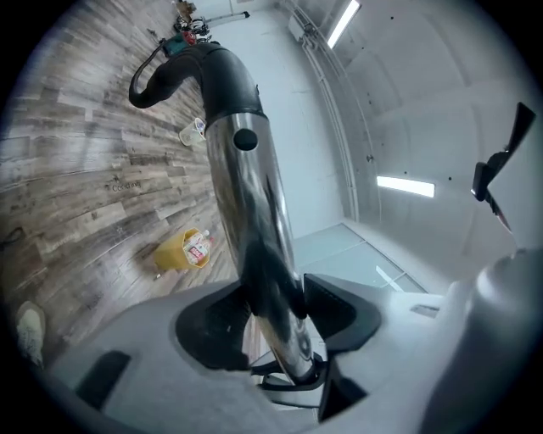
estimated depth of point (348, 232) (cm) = 309
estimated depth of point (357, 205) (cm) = 318
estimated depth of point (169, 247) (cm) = 57
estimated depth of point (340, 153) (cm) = 290
